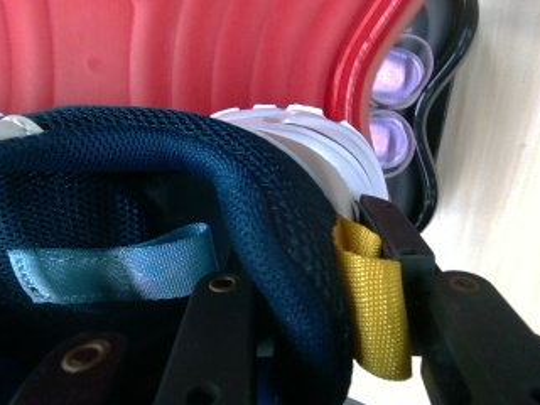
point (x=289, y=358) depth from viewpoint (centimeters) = 7.1
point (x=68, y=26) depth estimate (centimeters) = 17.0
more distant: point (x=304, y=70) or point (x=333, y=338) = point (x=304, y=70)
